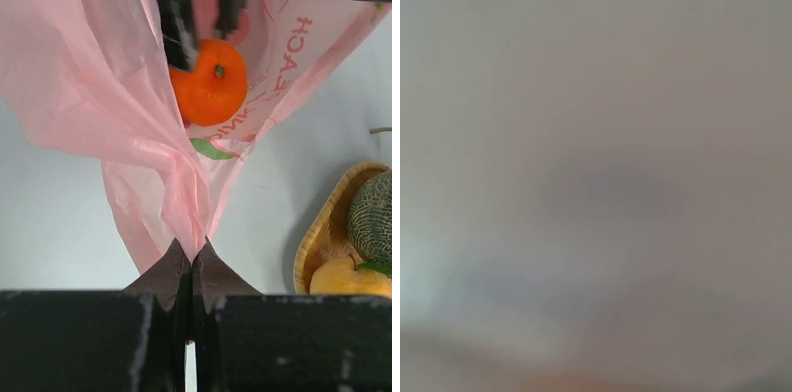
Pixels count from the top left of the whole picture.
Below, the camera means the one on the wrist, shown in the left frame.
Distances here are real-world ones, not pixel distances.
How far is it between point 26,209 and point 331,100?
34.5 centimetres

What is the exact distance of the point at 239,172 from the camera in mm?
334

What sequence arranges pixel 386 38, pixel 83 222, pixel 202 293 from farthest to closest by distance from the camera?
pixel 386 38 > pixel 83 222 > pixel 202 293

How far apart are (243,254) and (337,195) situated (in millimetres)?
124

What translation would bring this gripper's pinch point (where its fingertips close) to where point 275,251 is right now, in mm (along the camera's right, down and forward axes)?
(91, 43, 205)

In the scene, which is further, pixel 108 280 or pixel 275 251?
pixel 275 251

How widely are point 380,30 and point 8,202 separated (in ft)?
1.511

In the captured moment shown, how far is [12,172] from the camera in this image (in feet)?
0.857

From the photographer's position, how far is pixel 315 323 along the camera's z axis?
0.033 metres

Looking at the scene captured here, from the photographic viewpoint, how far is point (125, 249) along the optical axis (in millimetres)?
296

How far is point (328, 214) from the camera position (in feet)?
1.142

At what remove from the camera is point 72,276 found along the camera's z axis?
0.280 metres

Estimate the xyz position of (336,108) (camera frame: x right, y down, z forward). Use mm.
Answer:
(166, -104, 377)

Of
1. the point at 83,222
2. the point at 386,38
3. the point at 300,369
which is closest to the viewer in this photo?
the point at 300,369

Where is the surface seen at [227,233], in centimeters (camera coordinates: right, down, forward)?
(3.3, 3.9, 33.3)

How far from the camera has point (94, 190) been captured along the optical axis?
0.284m

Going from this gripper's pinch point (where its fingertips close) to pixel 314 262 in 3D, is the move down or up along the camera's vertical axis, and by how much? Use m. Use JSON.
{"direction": "down", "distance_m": 0.055}

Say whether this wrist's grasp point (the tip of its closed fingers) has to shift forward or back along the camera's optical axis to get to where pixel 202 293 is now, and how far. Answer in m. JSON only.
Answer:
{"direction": "back", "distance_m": 0.072}

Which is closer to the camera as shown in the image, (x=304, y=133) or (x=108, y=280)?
(x=108, y=280)

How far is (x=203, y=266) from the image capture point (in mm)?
99

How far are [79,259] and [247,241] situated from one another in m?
0.170

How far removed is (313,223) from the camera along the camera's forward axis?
35.1 centimetres

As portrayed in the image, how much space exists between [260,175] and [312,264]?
113 mm

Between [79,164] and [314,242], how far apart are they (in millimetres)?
252

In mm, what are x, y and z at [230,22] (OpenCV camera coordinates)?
(22, -113, 207)

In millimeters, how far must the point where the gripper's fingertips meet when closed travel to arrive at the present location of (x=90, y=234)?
164
